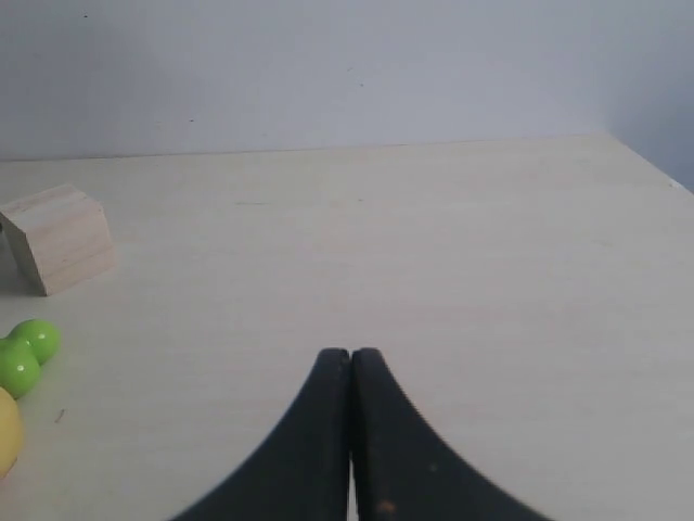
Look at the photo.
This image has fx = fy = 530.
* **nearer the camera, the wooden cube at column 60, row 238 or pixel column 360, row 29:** The wooden cube at column 60, row 238
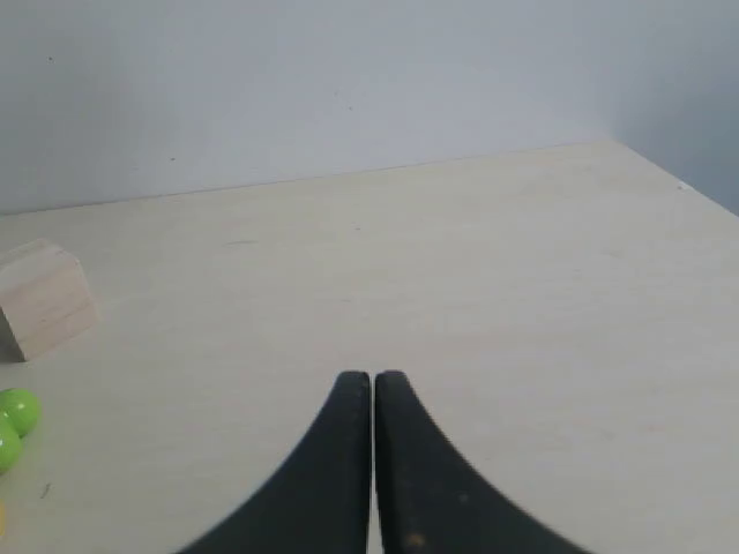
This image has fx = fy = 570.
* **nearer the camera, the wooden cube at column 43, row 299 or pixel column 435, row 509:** Pixel column 435, row 509
